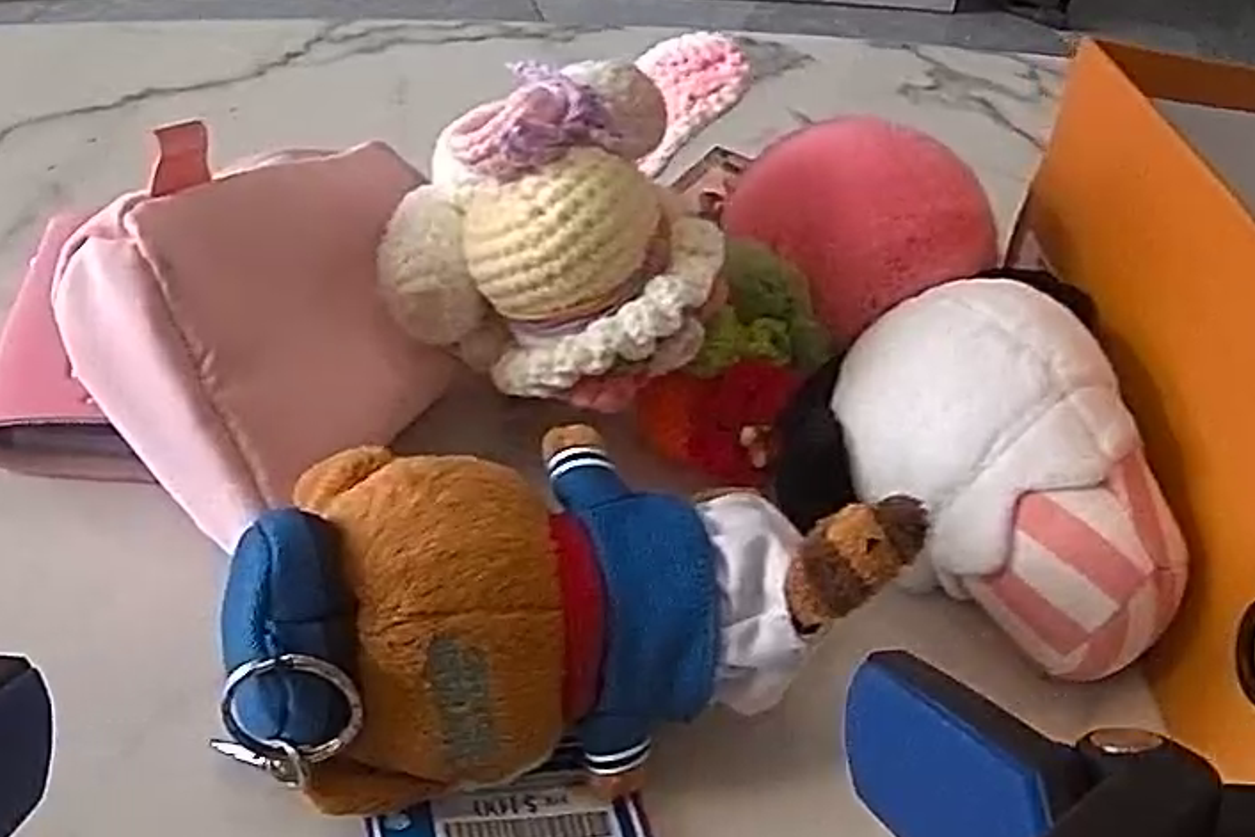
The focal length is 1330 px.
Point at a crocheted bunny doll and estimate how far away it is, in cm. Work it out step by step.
Location: (541, 255)
Endpoints: (532, 396), (578, 65)
Size in pixels = √((578 - 532)² + (396 - 65)²) = 334 px
True size ≈ 8.0 cm
Distance = focal length × true size / size in pixels = 1330 × 8.0 / 334 = 31.9 cm
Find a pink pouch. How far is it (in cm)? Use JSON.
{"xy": [226, 318], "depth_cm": 30.2}
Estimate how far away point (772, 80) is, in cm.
56.6
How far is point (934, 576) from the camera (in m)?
0.326
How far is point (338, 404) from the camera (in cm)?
32.2
